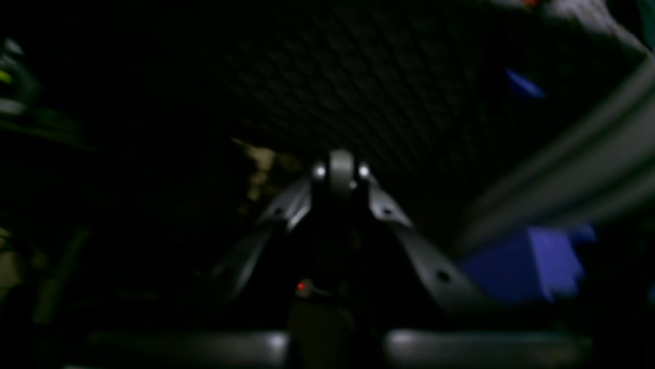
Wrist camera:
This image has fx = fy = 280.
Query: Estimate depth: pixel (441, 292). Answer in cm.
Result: 6.0 centimeters
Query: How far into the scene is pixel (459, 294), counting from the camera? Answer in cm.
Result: 6.0 centimeters
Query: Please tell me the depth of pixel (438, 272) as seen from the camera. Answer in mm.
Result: 66 millimeters
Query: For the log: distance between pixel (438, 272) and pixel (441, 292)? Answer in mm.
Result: 6 millimeters
